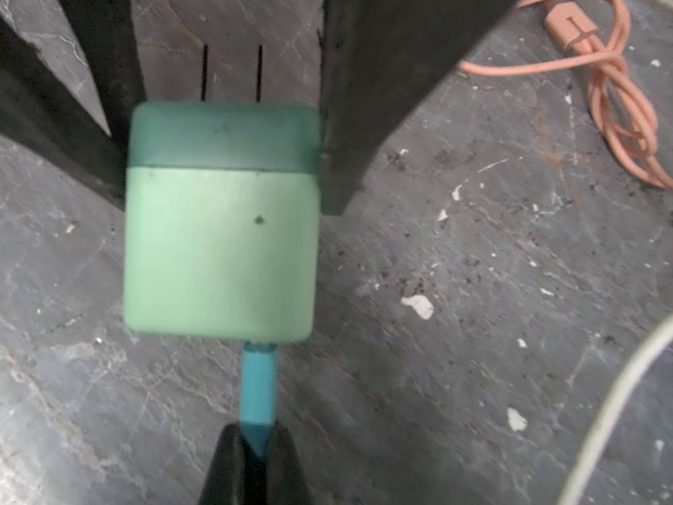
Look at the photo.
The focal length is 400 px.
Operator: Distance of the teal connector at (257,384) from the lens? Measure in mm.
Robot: 86 mm, roughly.
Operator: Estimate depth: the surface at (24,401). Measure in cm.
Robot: Around 10.6 cm.
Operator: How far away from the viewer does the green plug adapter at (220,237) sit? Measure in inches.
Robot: The camera is 2.9 in from the green plug adapter at (220,237).
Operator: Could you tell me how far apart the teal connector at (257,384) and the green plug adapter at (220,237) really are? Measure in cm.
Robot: That's roughly 3.2 cm.
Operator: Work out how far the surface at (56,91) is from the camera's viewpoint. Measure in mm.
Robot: About 55 mm.
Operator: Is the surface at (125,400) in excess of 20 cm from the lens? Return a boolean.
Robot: False
